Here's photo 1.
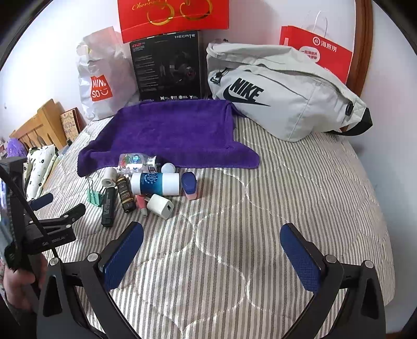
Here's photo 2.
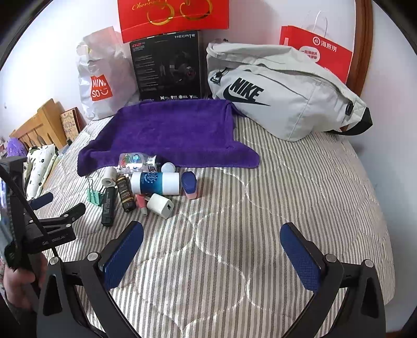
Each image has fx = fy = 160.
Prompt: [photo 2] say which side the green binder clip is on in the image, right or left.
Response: left

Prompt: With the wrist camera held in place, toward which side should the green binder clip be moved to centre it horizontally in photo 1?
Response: right

